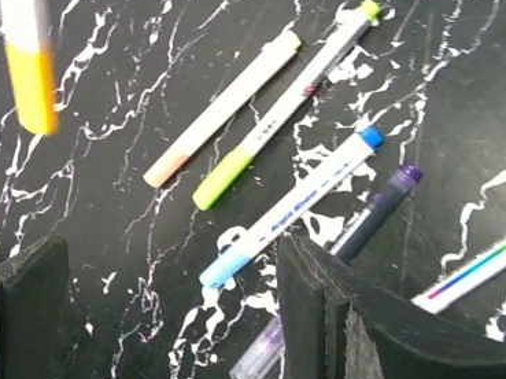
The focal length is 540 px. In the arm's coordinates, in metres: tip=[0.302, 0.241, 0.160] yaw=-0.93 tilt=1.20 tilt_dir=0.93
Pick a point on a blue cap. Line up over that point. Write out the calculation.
Blue cap: pixel (372, 138)
Going straight down, the gripper lands at: (350, 269)
Error right in the image ≈ 0.019 m
Error up in the image ≈ 0.061 m
Image right, in the arm's axes = (cos(yaw), sin(yaw)) = (cos(-0.93), sin(-0.93)) = (0.598, -0.802)
Image up, in the arm's axes = (-sin(yaw), cos(yaw)) = (0.802, 0.598)
Move = error right × image right + error up × image up = 0.019 × (0.598, -0.802) + 0.061 × (0.802, 0.598) = (0.060, 0.021) m
Target = tip + move = (0.302, 0.241) + (0.060, 0.021) = (0.362, 0.262) m
Distance to move = √(0.060² + 0.021²) = 0.064 m
Lined up before moving (within 0.02 m)? 0.064 ≥ 0.02, so no
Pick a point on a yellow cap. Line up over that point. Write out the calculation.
Yellow cap: pixel (30, 67)
Going straight down, the gripper lands at: (350, 269)
Error right in the image ≈ -0.039 m
Error up in the image ≈ 0.054 m
Image right, in the arm's axes = (cos(yaw), sin(yaw)) = (cos(-0.93), sin(-0.93)) = (0.598, -0.802)
Image up, in the arm's axes = (-sin(yaw), cos(yaw)) = (0.802, 0.598)
Move = error right × image right + error up × image up = -0.039 × (0.598, -0.802) + 0.054 × (0.802, 0.598) = (0.020, 0.064) m
Target = tip + move = (0.302, 0.241) + (0.020, 0.064) = (0.322, 0.305) m
Distance to move = √(0.020² + 0.064²) = 0.067 m
Lined up before moving (within 0.02 m)? 0.067 ≥ 0.02, so no
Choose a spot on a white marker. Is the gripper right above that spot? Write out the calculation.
White marker: pixel (274, 55)
Going straight down, the gripper lands at: (350, 269)
Error right in the image ≈ -0.030 m
Error up in the image ≈ 0.116 m
Image right, in the arm's axes = (cos(yaw), sin(yaw)) = (cos(-0.93), sin(-0.93)) = (0.598, -0.802)
Image up, in the arm's axes = (-sin(yaw), cos(yaw)) = (0.802, 0.598)
Move = error right × image right + error up × image up = -0.030 × (0.598, -0.802) + 0.116 × (0.802, 0.598) = (0.075, 0.093) m
Target = tip + move = (0.302, 0.241) + (0.075, 0.093) = (0.377, 0.334) m
Distance to move = √(0.075² + 0.093²) = 0.119 m
Lined up (within 0.02 m)? 0.119 ≥ 0.02, so no
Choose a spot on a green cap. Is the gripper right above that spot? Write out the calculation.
Green cap: pixel (232, 165)
Going straight down, the gripper lands at: (350, 269)
Error right in the image ≈ -0.059 m
Error up in the image ≈ 0.058 m
Image right, in the arm's axes = (cos(yaw), sin(yaw)) = (cos(-0.93), sin(-0.93)) = (0.598, -0.802)
Image up, in the arm's axes = (-sin(yaw), cos(yaw)) = (0.802, 0.598)
Move = error right × image right + error up × image up = -0.059 × (0.598, -0.802) + 0.058 × (0.802, 0.598) = (0.011, 0.082) m
Target = tip + move = (0.302, 0.241) + (0.011, 0.082) = (0.313, 0.323) m
Distance to move = √(0.011² + 0.082²) = 0.083 m
Lined up (within 0.02 m)? 0.083 ≥ 0.02, so no
